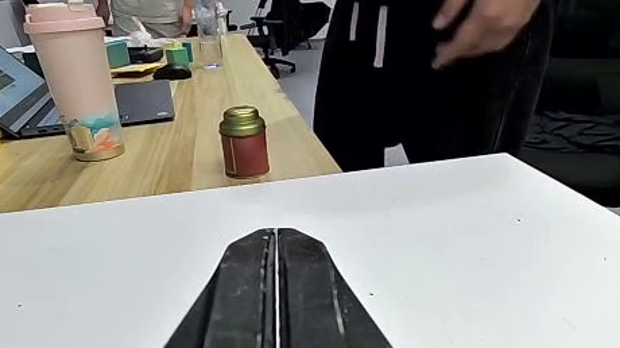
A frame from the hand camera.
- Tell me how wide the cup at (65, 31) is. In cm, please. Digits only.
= 7.7
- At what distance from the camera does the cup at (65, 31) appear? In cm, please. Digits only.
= 48.1
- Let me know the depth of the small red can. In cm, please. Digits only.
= 46.8
